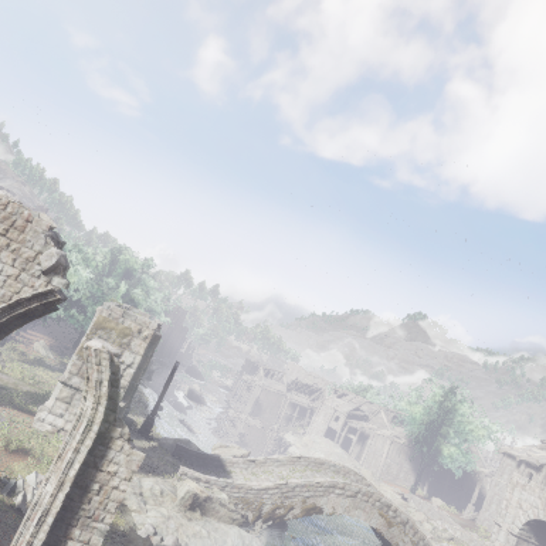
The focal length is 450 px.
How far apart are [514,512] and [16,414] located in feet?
109

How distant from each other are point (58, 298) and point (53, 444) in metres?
9.62

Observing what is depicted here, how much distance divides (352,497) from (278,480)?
4126mm

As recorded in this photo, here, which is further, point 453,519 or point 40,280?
point 453,519

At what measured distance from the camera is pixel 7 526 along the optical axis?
11.8 m

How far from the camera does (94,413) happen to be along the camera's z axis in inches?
403

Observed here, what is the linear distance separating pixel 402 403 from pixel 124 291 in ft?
118

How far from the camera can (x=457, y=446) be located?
49.4 meters

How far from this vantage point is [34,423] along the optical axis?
63.4ft

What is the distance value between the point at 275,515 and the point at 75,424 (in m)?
16.5

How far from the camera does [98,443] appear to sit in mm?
10348

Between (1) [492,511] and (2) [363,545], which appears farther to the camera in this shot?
(1) [492,511]

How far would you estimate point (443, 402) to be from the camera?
4919 cm

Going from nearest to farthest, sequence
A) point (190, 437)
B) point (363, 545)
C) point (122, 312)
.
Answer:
point (122, 312) < point (363, 545) < point (190, 437)

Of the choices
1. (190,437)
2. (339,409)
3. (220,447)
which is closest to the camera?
(220,447)

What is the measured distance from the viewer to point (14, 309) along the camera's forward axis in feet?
32.5

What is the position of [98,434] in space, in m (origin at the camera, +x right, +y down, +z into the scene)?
(-3.97, 3.70, 10.36)

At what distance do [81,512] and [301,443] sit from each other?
51.0 metres

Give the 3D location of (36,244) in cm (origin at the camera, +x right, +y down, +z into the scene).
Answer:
(-531, -62, 1019)

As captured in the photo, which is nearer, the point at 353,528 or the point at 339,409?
the point at 353,528

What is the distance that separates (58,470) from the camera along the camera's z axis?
10.2m

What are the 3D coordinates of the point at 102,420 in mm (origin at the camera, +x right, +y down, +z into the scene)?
(-3823, 3336, 10229)

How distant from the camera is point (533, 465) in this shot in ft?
135
